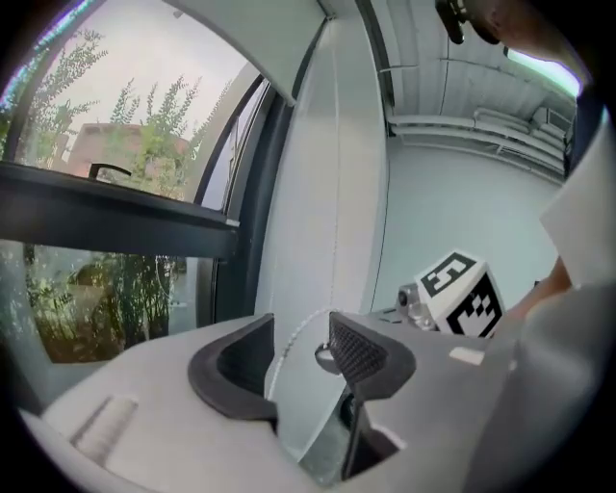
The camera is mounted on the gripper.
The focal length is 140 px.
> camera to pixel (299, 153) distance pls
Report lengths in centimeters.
29.7cm
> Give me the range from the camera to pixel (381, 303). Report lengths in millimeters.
1229mm
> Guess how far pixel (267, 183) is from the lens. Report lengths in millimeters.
306mm
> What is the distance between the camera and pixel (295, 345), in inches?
10.5in
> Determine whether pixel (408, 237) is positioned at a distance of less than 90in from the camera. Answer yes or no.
yes
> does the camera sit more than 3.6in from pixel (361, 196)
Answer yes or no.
yes
